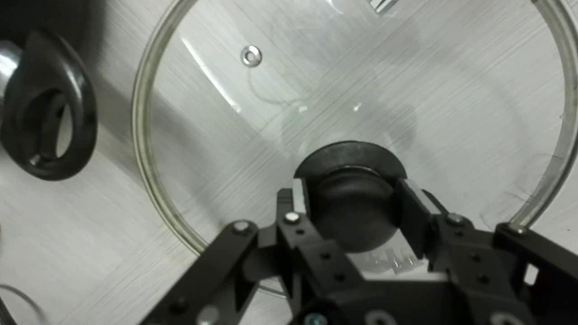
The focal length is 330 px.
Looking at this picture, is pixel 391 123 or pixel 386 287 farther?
pixel 391 123

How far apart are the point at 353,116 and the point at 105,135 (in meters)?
0.213

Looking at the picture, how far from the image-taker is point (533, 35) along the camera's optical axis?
21.8 centimetres

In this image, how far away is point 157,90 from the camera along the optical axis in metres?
0.265

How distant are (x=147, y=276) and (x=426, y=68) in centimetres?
33.5

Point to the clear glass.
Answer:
(216, 149)

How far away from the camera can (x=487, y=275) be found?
0.090 meters

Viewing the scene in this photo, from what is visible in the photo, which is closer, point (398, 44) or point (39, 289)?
point (398, 44)

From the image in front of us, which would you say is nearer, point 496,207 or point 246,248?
point 246,248

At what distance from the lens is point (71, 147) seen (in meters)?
0.176

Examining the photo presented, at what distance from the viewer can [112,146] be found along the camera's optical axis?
29.5 centimetres

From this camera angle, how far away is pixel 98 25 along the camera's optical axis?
25.1 cm

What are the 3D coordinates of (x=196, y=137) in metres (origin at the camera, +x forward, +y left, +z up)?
(0.278, 0.079, 0.022)

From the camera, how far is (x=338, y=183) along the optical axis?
15.1 centimetres

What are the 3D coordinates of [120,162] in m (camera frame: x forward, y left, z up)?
(0.300, 0.153, 0.001)

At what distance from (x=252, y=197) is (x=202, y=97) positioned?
0.314ft

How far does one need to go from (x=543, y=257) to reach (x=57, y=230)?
0.405 m

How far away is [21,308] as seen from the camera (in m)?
0.410
